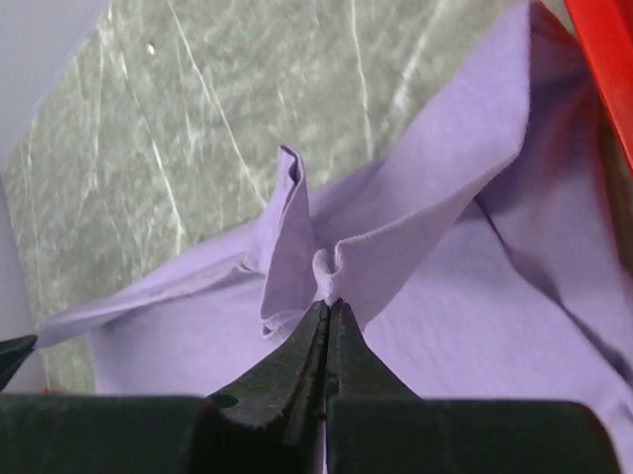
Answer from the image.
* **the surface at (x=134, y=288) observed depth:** 50.2 centimetres.
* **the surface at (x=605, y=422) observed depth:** 20.8 centimetres.
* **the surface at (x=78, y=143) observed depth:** 60.9 centimetres.
